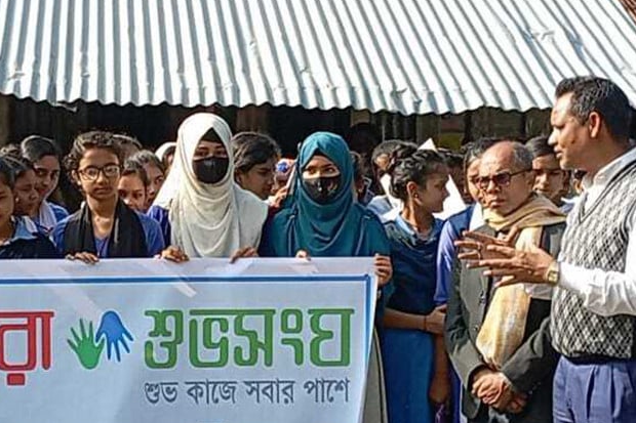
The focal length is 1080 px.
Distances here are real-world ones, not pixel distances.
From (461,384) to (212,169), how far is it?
1.18 m

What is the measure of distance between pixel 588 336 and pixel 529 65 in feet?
14.9

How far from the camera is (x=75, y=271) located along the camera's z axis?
365 cm

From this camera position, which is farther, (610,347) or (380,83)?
(380,83)

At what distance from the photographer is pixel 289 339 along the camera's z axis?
3.82 m

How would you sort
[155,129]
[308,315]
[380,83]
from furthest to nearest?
[155,129], [380,83], [308,315]

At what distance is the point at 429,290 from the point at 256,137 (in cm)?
88

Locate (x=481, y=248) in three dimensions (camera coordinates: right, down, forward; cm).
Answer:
(47, 11, 319)

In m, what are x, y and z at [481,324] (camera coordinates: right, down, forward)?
(0.55, 0.39, 3.76)

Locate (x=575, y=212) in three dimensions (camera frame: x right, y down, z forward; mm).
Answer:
(778, 6, 3394)

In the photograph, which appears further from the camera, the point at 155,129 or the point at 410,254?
the point at 155,129

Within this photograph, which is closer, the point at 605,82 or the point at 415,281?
the point at 605,82

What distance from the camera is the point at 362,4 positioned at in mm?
8116

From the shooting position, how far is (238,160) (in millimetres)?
4137

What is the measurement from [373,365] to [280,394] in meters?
0.35

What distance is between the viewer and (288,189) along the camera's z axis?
4.12 metres

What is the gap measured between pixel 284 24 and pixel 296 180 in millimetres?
4014

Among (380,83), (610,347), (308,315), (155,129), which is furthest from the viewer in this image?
(155,129)

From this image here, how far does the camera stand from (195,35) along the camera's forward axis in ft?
24.5

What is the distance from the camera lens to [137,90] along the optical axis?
6.73 metres

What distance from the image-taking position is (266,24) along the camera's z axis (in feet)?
25.3

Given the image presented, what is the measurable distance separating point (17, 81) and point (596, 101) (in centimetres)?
431

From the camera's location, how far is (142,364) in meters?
3.72
